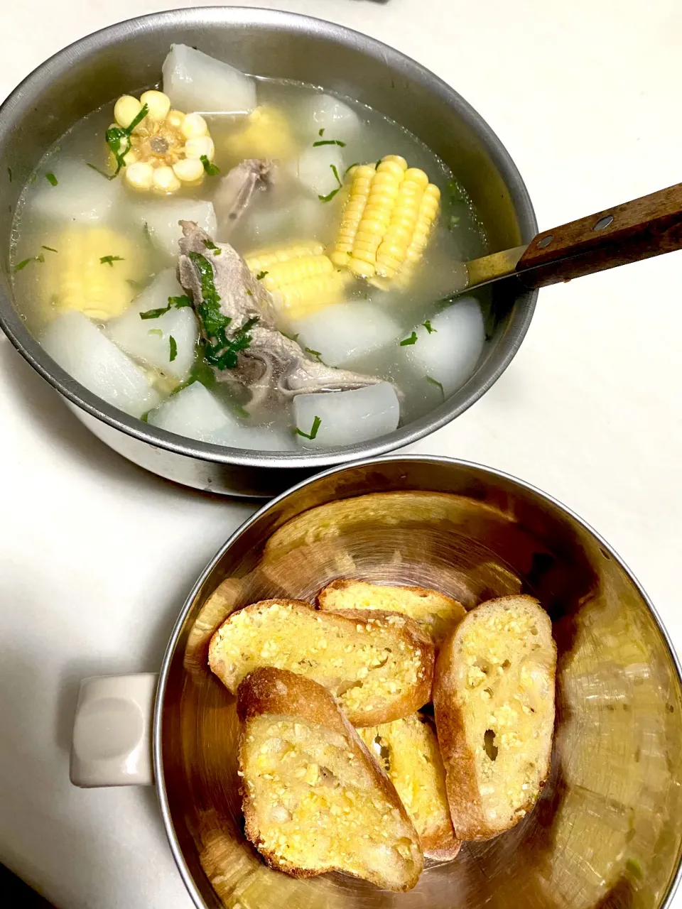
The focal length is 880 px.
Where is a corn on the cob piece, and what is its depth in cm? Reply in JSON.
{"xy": [385, 219], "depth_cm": 39.1}
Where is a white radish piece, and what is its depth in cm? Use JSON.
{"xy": [213, 422], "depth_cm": 34.4}
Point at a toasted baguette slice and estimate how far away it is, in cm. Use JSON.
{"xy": [496, 714], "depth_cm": 29.9}
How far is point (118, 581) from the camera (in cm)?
34.0
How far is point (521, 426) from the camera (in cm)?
39.1
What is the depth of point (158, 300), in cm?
36.5
